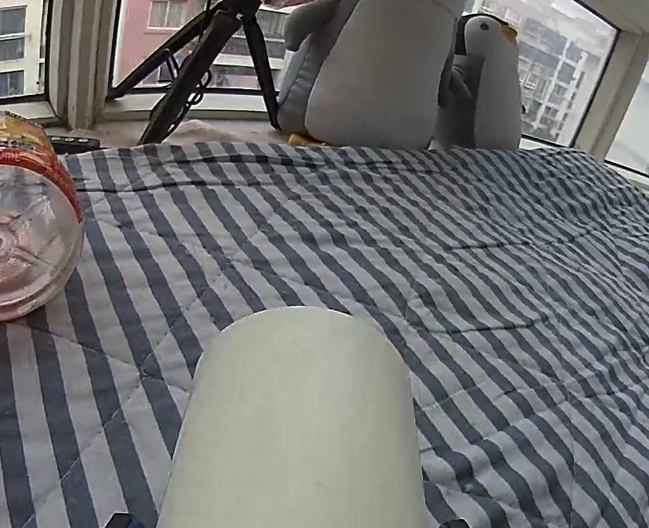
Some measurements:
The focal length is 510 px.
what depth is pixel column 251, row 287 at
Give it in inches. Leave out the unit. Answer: 10.8
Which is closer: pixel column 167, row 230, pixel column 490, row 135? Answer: pixel column 167, row 230
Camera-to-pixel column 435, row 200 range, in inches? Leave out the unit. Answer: 18.0
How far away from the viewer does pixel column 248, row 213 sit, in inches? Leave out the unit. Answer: 13.6
